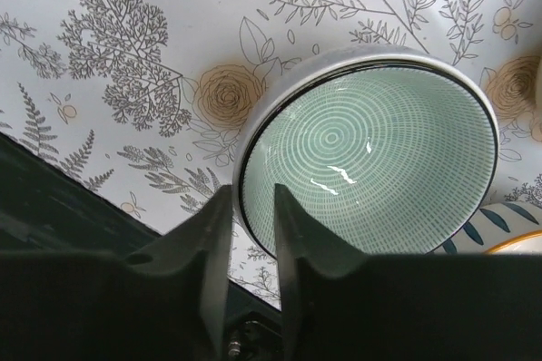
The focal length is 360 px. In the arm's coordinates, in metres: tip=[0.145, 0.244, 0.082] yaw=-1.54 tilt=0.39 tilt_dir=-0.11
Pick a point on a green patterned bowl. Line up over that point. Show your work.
Green patterned bowl: pixel (378, 134)
Where the gripper would land: (252, 188)
Gap right in the picture ≈ 0.070 m
Gap up in the picture ≈ 0.002 m
Picture right, in the arm's axes = (cos(yaw), sin(yaw)) = (cos(-1.54), sin(-1.54)) = (0.031, -1.000)
Picture up, in the arm's axes = (-sin(yaw), cos(yaw)) = (1.000, 0.031)
Move = gap right × picture right + gap up × picture up = 0.070 × (0.031, -1.000) + 0.002 × (1.000, 0.031) = (0.004, -0.070) m
Target = tip + move = (0.145, 0.244) + (0.004, -0.070) = (0.149, 0.174) m
Distance to move = √(0.004² + (-0.070)²) = 0.070 m
Lined up before moving (within 0.02 m)? 0.070 ≥ 0.02, so no
